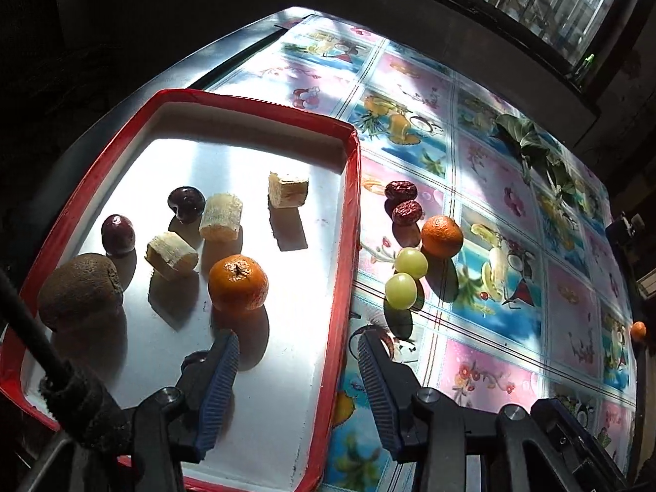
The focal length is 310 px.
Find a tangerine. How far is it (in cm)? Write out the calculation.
Pixel: (237, 279)
Endpoints: (208, 290), (266, 276)
Size in pixels = sqrt((266 - 208)^2 + (290 - 276)^2) = 60 px
Actual size ≈ 3.5 cm
Distance = focal length * actual size / size in pixels = 310 * 3.5 / 60 = 18.1 cm
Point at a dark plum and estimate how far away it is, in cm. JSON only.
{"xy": [116, 228], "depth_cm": 17.7}
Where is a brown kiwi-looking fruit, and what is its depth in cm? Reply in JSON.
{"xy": [83, 290], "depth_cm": 14.0}
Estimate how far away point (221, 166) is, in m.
0.248
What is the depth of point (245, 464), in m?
0.147
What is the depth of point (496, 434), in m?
0.061
